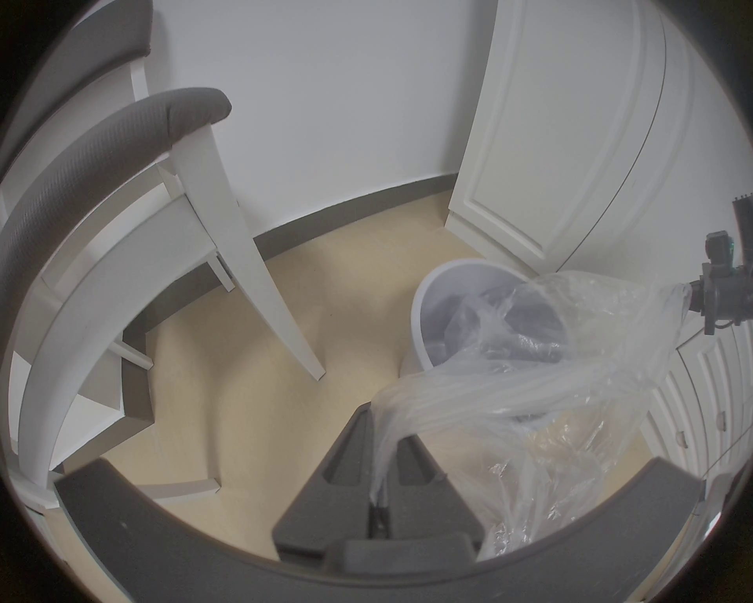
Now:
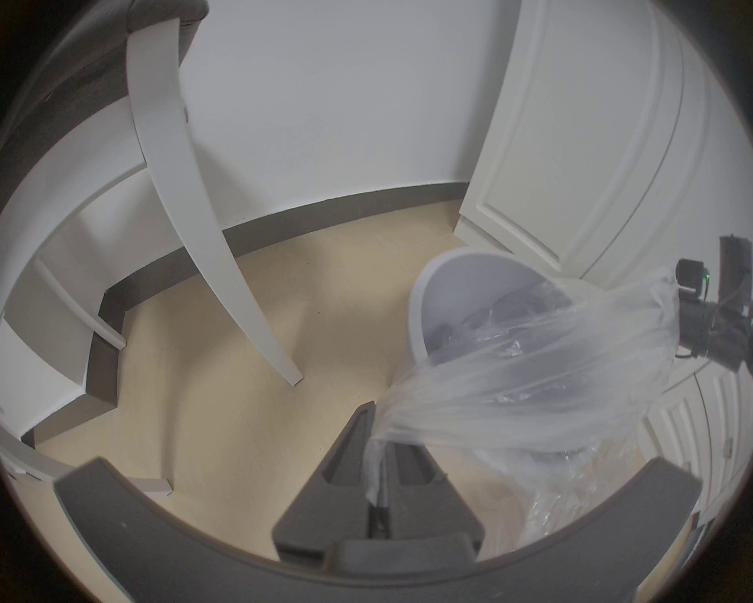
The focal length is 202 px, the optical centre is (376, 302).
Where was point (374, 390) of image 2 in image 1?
[386, 378]
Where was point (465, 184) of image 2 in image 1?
[453, 176]
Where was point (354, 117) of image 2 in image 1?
[343, 129]
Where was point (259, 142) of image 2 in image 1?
[257, 164]
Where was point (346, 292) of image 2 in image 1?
[353, 294]
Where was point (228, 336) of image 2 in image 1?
[254, 342]
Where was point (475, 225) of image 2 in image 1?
[464, 220]
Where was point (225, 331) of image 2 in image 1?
[249, 340]
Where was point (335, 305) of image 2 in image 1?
[344, 306]
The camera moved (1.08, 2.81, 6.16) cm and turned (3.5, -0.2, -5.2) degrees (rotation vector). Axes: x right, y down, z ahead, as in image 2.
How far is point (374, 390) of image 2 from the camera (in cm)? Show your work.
Match in image 1: (386, 378)
Lens distortion: small
With the camera's turn undone = (386, 378) rotated by (-3.5, 0.2, 5.2) degrees = (379, 393)
Parallax in x = 379 − 374 = 5 px, too small to triangulate
Estimated depth ≈ 34.0 cm
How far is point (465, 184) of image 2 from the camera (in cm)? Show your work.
Match in image 1: (453, 176)
Lens distortion: too large to triangulate
Estimated depth ≈ 81.3 cm
